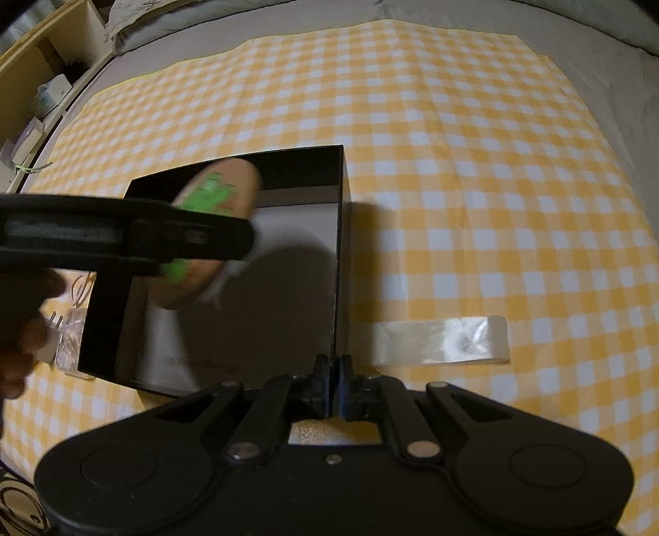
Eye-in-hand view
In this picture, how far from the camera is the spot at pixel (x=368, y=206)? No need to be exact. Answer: 9 in
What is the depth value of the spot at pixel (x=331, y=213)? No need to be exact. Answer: 8 in
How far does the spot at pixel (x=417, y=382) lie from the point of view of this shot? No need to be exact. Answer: 7 in
